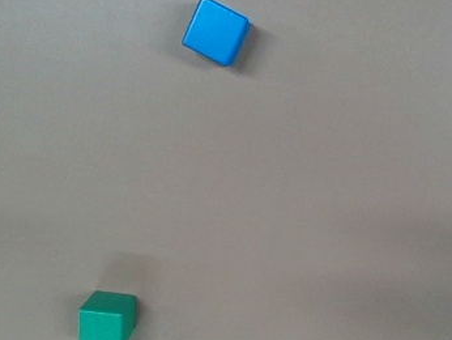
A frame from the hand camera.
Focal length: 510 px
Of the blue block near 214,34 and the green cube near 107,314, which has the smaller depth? The blue block
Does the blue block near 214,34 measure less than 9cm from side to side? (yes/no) Yes
